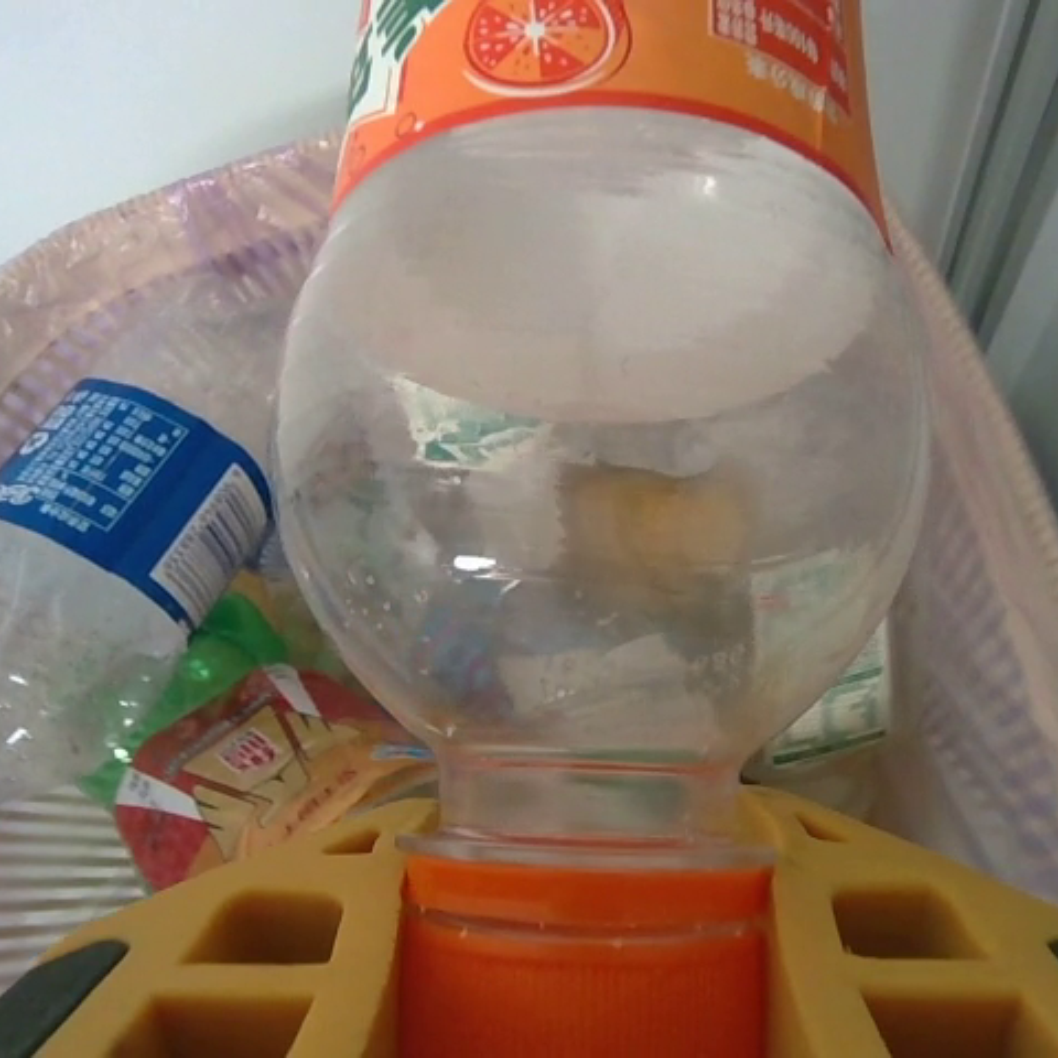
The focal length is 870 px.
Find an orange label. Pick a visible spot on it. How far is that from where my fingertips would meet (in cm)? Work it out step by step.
Where the fingertips would meet: at (583, 843), depth ~ 9.4 cm
Orange label: at (664, 62), depth ~ 8.8 cm
Ahead = object depth - fingertip depth = 8.8 - 9.4 = -0.6 cm
Right of the fingertips ~ 0.8 cm
Down from the fingertips ~ -8.2 cm
Total distance = sqrt(ahead**2 + right**2 + down**2) = sqrt((-0.6)**2 + 0.8**2 + (-8.2)**2) = 8.3 cm
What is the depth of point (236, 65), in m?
0.338
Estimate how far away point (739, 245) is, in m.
0.088
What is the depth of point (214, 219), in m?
0.228
